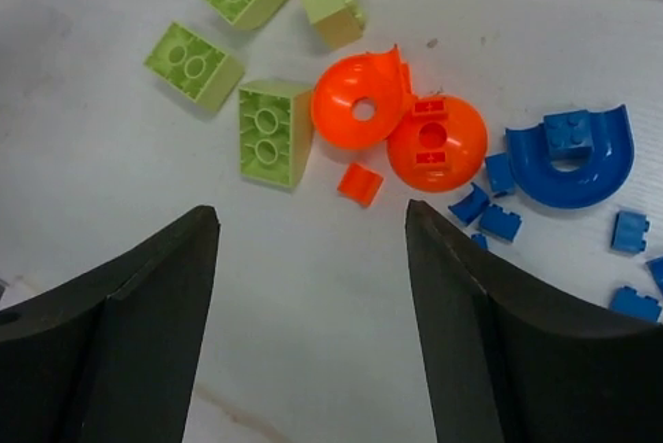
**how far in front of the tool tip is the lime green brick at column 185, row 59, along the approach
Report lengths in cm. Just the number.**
14.6

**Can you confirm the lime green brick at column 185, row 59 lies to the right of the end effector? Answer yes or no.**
no

